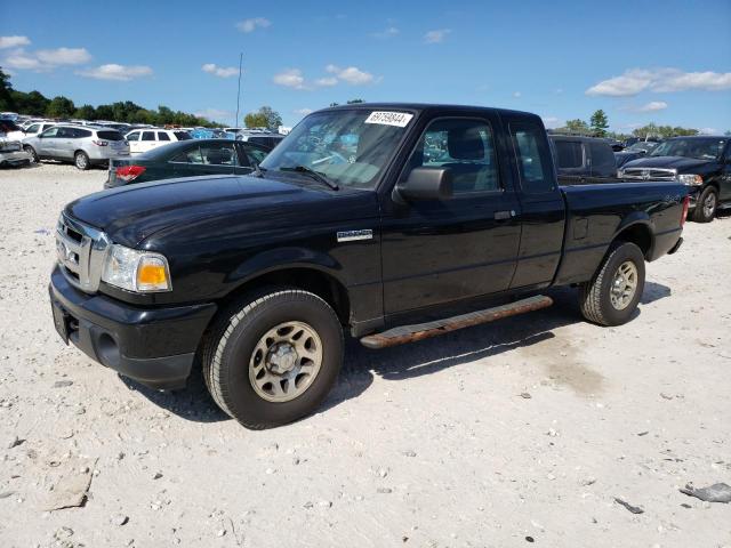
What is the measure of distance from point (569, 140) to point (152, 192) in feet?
28.5

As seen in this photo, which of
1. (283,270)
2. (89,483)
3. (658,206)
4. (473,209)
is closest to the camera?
(89,483)

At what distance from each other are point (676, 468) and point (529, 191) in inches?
85.7

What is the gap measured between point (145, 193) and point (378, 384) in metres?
2.05

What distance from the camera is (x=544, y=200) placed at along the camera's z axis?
14.7 feet

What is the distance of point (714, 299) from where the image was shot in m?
6.59

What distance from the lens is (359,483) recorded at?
2955mm

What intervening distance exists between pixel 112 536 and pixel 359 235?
2020mm

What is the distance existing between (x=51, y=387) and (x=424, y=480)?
8.32ft

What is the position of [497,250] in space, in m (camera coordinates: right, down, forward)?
(0.99, -0.17, 4.21)

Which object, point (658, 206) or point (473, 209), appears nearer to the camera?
point (473, 209)

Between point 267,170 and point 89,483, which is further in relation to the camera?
point 267,170

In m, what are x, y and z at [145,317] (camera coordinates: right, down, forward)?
(-1.12, 0.22, 2.88)

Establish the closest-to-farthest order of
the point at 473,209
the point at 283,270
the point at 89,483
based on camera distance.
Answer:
the point at 89,483
the point at 283,270
the point at 473,209

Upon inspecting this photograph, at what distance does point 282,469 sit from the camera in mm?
3045

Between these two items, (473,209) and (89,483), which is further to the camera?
(473,209)

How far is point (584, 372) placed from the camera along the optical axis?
14.7ft

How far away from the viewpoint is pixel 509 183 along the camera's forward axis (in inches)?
169

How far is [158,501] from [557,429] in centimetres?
238

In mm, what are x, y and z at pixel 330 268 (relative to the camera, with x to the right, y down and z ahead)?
(-210, -31, 3406)

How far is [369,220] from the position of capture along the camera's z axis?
3.52 m

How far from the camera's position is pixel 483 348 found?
16.0 feet

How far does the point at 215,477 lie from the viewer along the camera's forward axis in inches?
116
